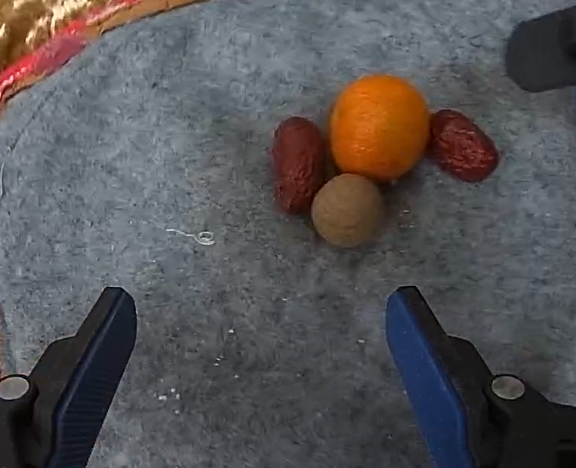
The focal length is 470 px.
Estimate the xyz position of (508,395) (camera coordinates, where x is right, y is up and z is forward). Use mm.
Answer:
(40, -31, 75)

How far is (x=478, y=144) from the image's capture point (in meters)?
0.14

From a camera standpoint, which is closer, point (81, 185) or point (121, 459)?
point (121, 459)

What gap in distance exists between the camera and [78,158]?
157 mm

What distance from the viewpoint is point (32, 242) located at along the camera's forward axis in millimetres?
147

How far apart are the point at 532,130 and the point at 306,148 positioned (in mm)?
84

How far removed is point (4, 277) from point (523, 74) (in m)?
0.17

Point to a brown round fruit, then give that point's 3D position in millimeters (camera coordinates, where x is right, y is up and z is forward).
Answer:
[348, 209], at (18, 7, 135)

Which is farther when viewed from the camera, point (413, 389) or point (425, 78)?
point (425, 78)

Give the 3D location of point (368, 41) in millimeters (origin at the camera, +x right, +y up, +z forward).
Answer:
(32, 74, 168)

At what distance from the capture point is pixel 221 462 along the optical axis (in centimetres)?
12.2

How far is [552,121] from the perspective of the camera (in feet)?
0.49

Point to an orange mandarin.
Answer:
(380, 126)

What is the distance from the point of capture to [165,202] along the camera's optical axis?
0.500ft

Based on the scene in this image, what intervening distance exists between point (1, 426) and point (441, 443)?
0.08m

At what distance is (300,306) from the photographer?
0.470 feet

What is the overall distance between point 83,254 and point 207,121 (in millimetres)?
64

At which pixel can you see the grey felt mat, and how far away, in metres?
(548, 298), 0.127 metres

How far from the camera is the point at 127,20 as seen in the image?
171 mm

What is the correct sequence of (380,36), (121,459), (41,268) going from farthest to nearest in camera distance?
(380,36) > (41,268) > (121,459)
